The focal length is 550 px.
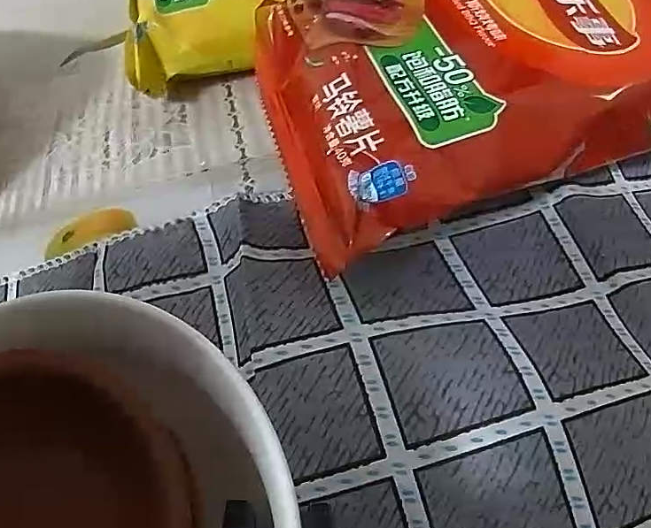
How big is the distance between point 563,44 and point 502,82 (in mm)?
34

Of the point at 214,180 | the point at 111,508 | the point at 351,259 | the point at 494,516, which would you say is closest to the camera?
the point at 111,508

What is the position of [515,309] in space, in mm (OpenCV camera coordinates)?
(60, 12, 166)

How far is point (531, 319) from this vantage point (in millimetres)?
162

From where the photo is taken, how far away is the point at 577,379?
0.144m

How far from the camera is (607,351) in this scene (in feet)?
0.499

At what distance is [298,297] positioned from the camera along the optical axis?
16.8 cm

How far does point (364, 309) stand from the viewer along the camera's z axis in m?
0.163

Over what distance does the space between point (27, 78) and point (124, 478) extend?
325 mm

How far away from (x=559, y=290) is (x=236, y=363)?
4.25 inches

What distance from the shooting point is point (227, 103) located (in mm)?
257

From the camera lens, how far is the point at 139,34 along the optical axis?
0.759 ft

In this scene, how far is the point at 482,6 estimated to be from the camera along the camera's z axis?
174 mm

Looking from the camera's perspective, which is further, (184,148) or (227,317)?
(184,148)

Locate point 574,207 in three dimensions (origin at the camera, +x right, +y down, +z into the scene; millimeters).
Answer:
(92, -25, 189)

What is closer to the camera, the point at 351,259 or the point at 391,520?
the point at 391,520

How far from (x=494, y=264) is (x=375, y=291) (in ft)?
0.145
